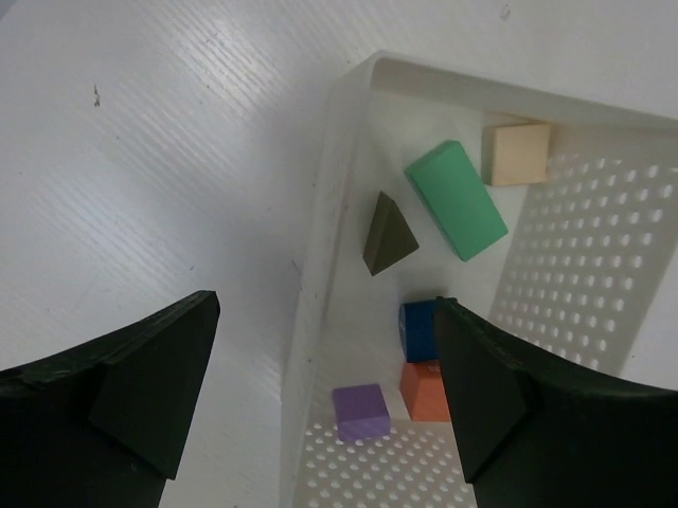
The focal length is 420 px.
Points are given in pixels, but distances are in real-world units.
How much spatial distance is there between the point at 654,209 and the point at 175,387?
18.5 cm

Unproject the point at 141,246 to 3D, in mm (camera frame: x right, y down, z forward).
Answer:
(-105, -6, 220)

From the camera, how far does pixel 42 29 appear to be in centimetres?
18.5

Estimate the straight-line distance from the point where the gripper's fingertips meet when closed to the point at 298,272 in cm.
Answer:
8.8

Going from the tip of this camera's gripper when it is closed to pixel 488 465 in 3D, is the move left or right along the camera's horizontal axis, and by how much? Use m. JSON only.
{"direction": "right", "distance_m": 0.040}

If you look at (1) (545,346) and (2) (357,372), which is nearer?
(1) (545,346)

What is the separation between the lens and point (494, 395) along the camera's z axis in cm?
8.9

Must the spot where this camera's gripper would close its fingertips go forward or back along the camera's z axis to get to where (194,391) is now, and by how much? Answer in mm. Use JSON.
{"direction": "back", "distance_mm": 20}

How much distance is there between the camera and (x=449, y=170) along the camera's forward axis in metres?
0.212

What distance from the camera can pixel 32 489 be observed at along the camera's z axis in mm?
65

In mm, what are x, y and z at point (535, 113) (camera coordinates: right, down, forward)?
(94, -69, 198)

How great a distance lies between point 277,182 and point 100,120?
0.293 ft

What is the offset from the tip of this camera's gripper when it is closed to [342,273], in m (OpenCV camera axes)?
(0.008, -0.008, 0.087)

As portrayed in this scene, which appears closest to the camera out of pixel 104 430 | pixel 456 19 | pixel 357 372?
pixel 104 430

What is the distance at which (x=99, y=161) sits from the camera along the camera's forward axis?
20.5cm

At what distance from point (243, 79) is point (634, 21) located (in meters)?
0.202

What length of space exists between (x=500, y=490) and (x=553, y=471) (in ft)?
0.079

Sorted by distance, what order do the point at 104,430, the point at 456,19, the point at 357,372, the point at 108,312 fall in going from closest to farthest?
the point at 104,430, the point at 456,19, the point at 108,312, the point at 357,372

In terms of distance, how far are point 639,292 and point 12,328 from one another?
0.308m

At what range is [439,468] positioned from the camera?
9.61 inches

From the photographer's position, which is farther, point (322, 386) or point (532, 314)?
point (322, 386)

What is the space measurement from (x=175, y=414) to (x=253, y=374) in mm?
141

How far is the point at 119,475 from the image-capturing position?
85 millimetres

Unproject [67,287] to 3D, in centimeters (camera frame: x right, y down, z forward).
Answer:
(-14.7, 1.6, 22.3)

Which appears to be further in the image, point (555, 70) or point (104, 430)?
point (555, 70)

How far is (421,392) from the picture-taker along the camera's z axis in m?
0.233

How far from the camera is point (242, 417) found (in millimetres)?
262
